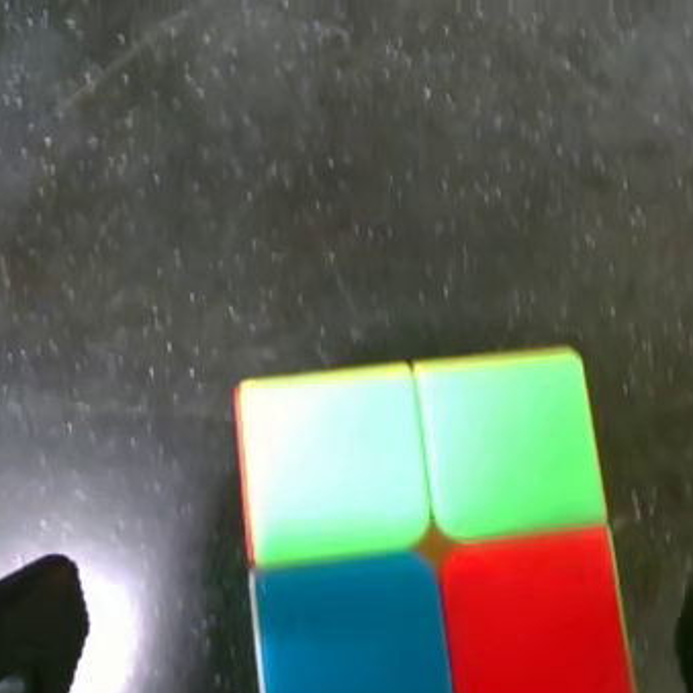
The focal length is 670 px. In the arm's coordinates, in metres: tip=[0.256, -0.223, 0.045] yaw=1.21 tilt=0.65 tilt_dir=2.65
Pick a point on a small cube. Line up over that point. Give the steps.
Small cube: pixel (428, 538)
Spot straight below the gripper: (384, 575)
Gap right in the picture: about 0.004 m
Gap up in the picture: about 0.007 m
Picture right, in the arm's axes = (cos(yaw), sin(yaw)) = (cos(1.21), sin(1.21)) = (0.353, 0.936)
Picture up, in the arm's axes = (-sin(yaw), cos(yaw)) = (-0.936, 0.353)
Move = gap right * picture right + gap up * picture up = 0.004 * (0.353, 0.936) + 0.007 * (-0.936, 0.353) = (-0.005, 0.006) m
Target = tip + move = (0.256, -0.223) + (-0.005, 0.006) = (0.251, -0.217) m
Length of the move = sqrt((-0.005)^2 + 0.006^2) = 0.008 m
Lined up already (within 0.02 m)? 0.008 < 0.02, so yes
